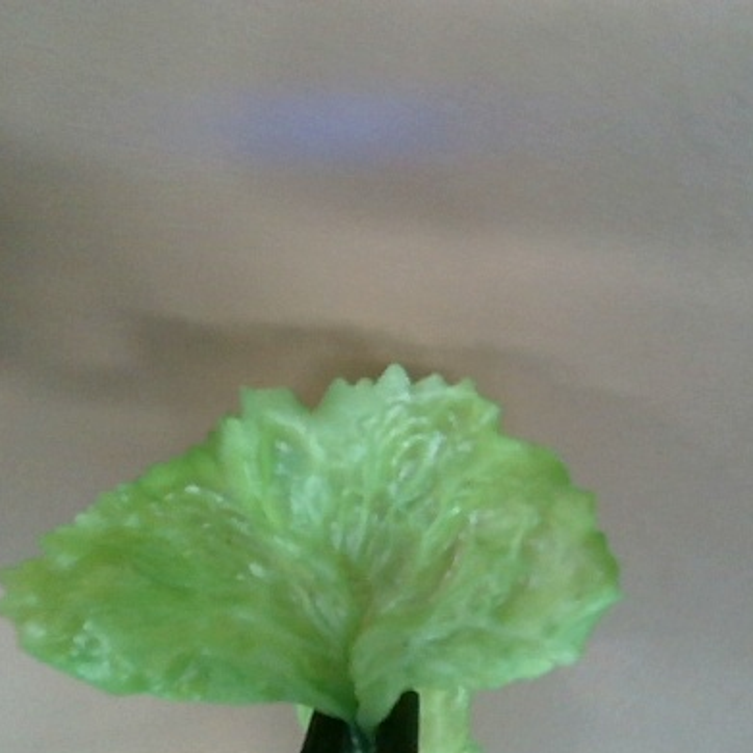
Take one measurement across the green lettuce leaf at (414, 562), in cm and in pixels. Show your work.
Physical size: about 9.6 cm
Edges: (100, 497), (611, 604)
Size in the image = sqrt((611 - 100)^2 + (604 - 497)^2) = 522 px
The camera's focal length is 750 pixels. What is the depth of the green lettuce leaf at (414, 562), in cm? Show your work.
Distance = focal length * physical size / size in the image = 750 * 9.6 / 522 = 13.8 cm
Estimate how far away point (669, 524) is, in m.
0.169
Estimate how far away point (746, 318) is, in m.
0.141
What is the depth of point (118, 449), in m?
0.158
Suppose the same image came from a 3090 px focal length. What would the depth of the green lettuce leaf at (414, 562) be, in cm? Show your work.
Distance = focal length * physical size / size in the image = 3090 * 9.6 / 522 = 56.8 cm
